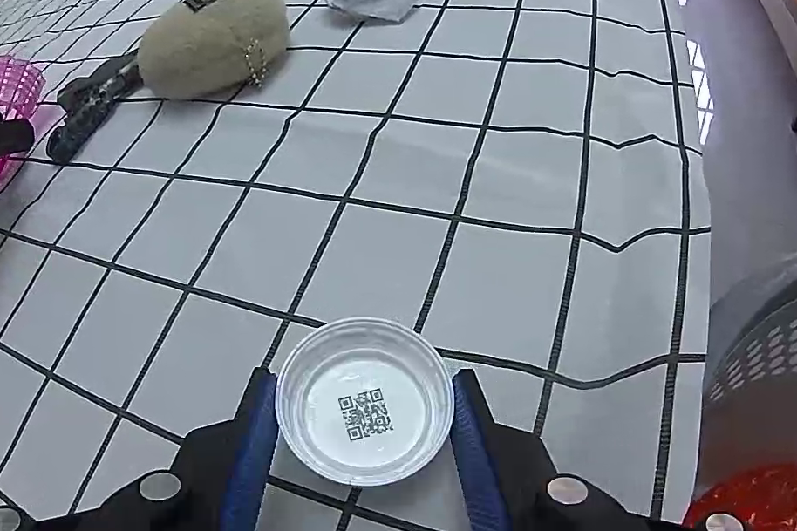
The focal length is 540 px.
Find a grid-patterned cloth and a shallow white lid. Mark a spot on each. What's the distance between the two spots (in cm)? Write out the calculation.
Grid-patterned cloth: pixel (482, 171), depth ~ 18.0 cm
Shallow white lid: pixel (361, 387), depth ~ 12.6 cm
Gap across the image ~ 7.4 cm
Depth gap = 18.0 - 12.6 = 5.4 cm
Straight-line distance = sqrt(gap across the image**2 + depth gap**2) = sqrt(7.4**2 + 5.4**2) = 9.2 cm
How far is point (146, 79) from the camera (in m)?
0.230
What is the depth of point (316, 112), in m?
0.217
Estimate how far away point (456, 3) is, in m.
0.254
